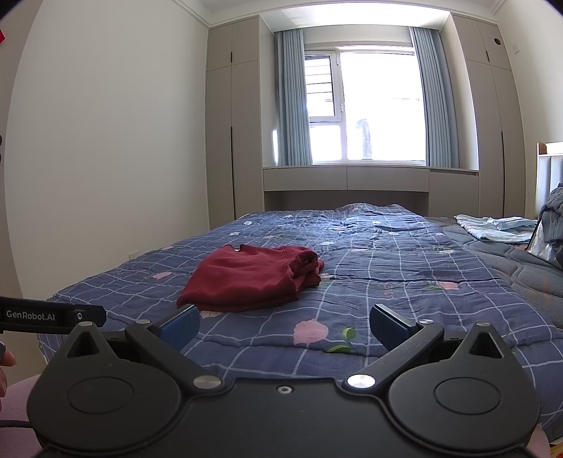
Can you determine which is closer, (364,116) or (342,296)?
(342,296)

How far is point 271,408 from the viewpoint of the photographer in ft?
0.155

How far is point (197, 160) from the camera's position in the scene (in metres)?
2.128

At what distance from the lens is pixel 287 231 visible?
3.415ft

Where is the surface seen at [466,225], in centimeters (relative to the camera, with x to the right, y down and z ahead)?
(87.5, -8.2, 105.2)

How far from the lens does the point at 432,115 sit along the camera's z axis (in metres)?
2.029

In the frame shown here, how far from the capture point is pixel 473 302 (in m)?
0.320

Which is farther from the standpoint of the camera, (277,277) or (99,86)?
(99,86)

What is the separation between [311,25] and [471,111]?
1848mm

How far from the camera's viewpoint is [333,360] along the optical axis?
0.824 ft

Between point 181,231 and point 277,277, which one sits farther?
point 181,231

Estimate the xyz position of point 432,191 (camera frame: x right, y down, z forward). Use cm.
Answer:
(115.9, -40.7, 182.5)

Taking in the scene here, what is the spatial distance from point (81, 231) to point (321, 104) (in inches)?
97.03

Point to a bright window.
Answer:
(366, 106)

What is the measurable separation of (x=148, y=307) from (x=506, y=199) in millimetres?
2484

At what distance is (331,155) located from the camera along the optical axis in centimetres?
250.5

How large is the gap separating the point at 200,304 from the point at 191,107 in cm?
211.0

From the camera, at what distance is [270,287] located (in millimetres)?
380

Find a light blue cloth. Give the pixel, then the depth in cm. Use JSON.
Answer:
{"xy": [493, 227], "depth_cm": 97.6}
